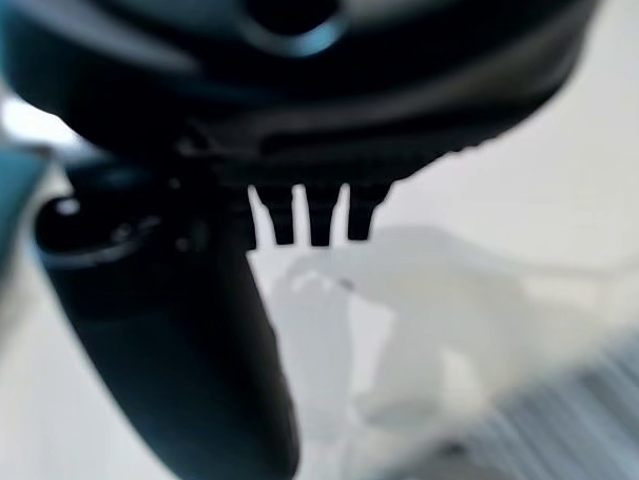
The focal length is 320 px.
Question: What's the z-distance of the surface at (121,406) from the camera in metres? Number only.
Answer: 0.075

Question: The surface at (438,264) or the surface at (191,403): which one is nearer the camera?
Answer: surface at (191,403)

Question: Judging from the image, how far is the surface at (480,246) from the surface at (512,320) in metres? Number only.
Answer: 0.055

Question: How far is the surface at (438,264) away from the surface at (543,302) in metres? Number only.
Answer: 0.070

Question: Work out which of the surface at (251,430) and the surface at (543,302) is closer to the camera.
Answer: surface at (251,430)

